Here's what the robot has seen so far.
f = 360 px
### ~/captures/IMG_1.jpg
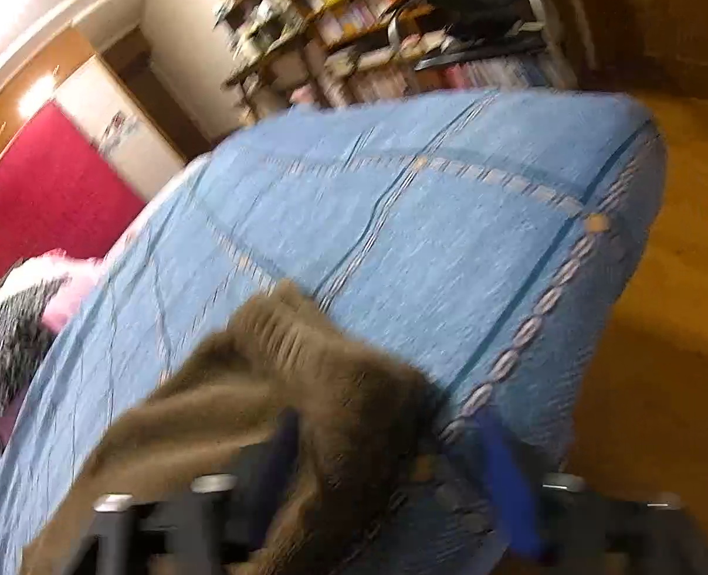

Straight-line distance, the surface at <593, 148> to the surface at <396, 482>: 0.21 m.
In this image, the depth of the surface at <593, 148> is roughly 0.17 m.
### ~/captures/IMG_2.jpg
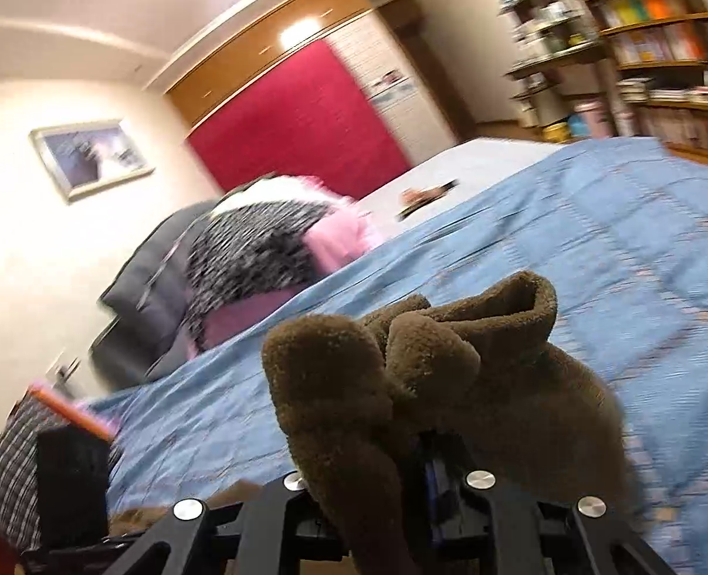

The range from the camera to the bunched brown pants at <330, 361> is 0.08 m.
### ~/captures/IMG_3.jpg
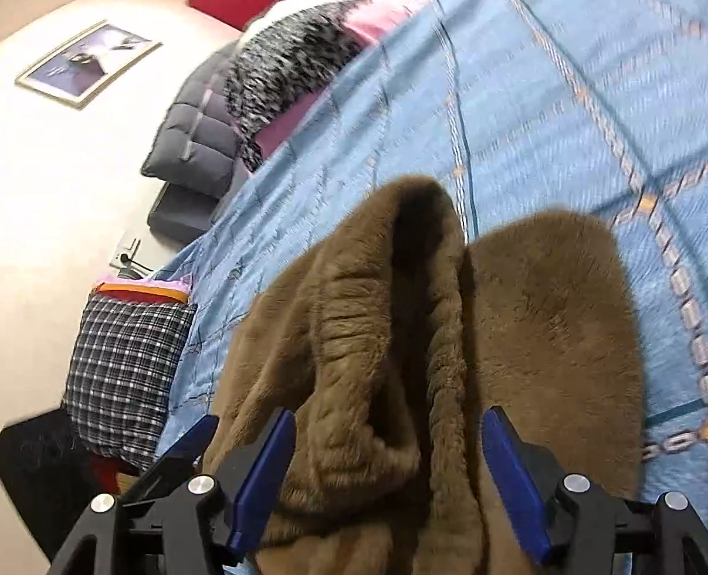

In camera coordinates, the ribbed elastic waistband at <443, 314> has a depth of 0.16 m.
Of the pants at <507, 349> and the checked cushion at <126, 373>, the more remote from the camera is the checked cushion.
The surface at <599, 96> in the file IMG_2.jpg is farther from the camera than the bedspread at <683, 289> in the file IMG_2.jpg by 1.81 m.
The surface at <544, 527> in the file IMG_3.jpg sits 0.05 m from the camera.
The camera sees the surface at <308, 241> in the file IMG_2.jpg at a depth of 1.22 m.
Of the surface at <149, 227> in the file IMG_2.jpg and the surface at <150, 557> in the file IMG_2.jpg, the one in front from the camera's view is the surface at <150, 557> in the file IMG_2.jpg.
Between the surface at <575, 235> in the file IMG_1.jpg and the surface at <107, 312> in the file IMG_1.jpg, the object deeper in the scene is the surface at <107, 312> in the file IMG_1.jpg.
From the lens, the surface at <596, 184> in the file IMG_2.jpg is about 0.52 m away.
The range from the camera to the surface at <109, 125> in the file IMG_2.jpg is 2.20 m.
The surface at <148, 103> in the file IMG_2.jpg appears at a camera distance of 3.00 m.
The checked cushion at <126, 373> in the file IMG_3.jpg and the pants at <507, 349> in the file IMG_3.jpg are 0.90 m apart.
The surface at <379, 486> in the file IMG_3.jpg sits 0.12 m from the camera.
